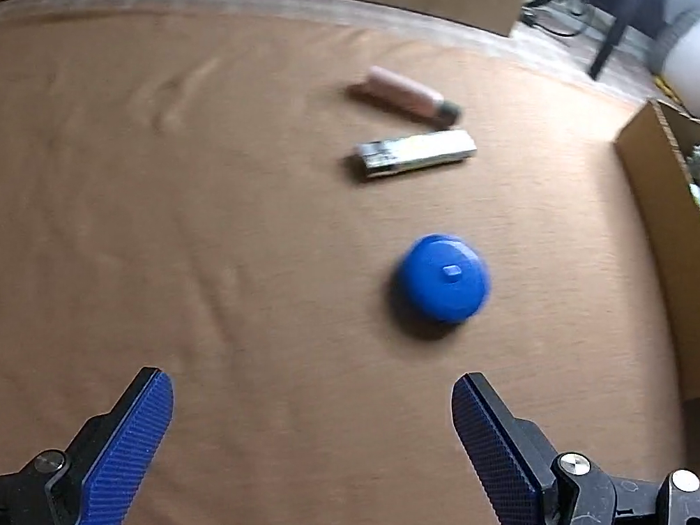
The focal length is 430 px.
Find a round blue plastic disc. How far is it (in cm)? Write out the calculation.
Location: (443, 273)
Opposite edges: (413, 246), (477, 310)
Apparent span = sqrt((477 - 413)^2 + (310 - 246)^2) = 91 px
Real span: about 4.9 cm
Depth = focal length * real span / apparent span = 430 * 4.9 / 91 = 23.2 cm
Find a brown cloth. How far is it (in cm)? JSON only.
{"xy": [141, 192], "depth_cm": 22.8}
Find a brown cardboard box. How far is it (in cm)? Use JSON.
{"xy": [652, 144], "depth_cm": 27.7}
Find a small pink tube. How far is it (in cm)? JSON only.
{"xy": [381, 84], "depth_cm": 27.6}
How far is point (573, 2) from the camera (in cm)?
42.1
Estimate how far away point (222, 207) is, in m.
0.231
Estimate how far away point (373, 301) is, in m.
0.221
